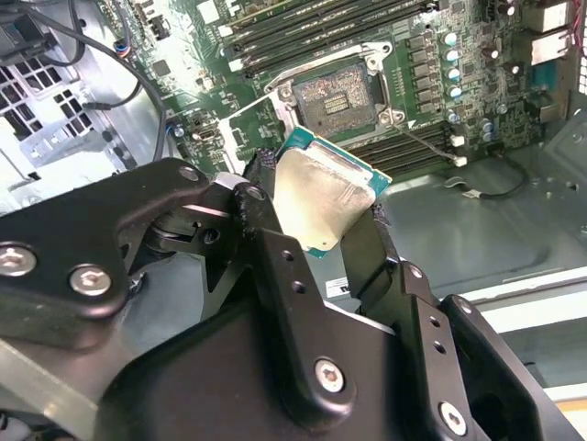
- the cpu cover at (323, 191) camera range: 144 millimetres.
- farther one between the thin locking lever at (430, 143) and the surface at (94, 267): The thin locking lever at (430, 143).
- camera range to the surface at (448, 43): 263 millimetres.
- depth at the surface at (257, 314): 76 millimetres.
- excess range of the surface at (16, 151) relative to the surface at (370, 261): 109 millimetres.
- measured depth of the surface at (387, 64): 279 millimetres.
